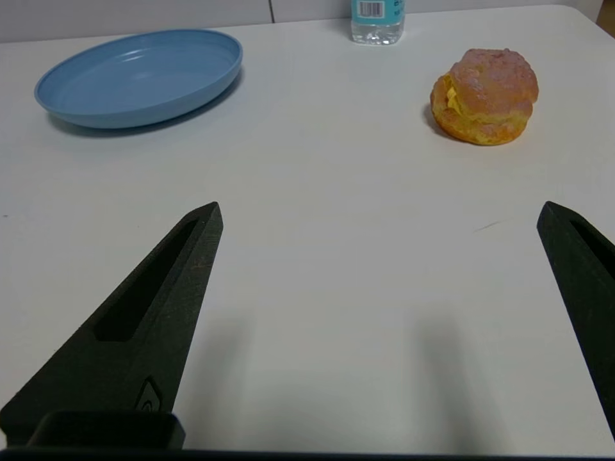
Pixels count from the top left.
ok so the surface at (x=114, y=427) and the burger located at (x=486, y=96), which one is further away from the camera in this shot
The burger located at (x=486, y=96)

Between the surface at (x=181, y=244) and the surface at (x=316, y=110), how much farther out is the latter? Roughly is fine.
282 mm

Compute the depth of the surface at (x=24, y=73) in camera coordinates. Roughly is fine.
531 mm

what depth is the surface at (x=445, y=55) at
Roughly is fine.
445 mm

Is it more than 200 mm from the camera to the surface at (x=196, y=214)? (yes/no)
No

